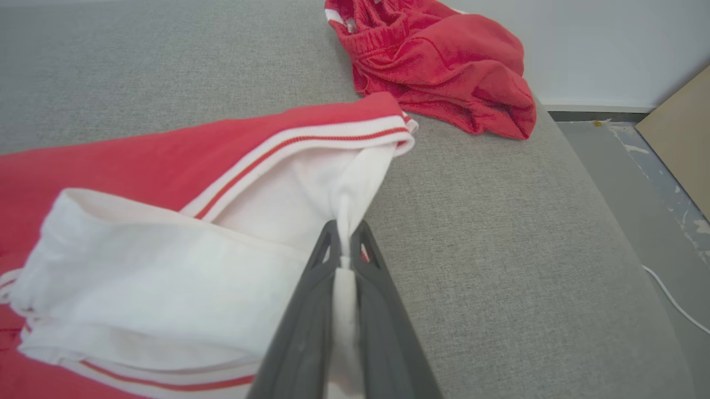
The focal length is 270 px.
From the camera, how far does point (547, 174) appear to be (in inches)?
8.08

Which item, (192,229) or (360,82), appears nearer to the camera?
(192,229)

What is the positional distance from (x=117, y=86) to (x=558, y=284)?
1.083ft

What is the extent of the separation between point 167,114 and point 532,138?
0.918 ft

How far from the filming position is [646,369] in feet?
0.472

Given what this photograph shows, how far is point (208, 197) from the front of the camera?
0.491 feet

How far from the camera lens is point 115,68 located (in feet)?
0.656

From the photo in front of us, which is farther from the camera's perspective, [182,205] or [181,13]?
[181,13]

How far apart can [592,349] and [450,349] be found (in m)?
0.086

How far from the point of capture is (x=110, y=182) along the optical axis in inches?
6.03

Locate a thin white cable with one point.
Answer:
[674,302]

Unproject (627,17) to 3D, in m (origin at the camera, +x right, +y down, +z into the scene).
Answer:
(0.562, -0.416, 0.517)

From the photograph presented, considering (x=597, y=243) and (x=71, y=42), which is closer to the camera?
(x=597, y=243)

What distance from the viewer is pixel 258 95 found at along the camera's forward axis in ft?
0.659

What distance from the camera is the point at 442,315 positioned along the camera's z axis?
145 millimetres

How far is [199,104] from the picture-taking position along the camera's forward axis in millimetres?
190

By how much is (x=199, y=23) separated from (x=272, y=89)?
0.124 metres

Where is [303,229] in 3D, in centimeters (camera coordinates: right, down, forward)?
(-2.7, 0.5, 14.1)
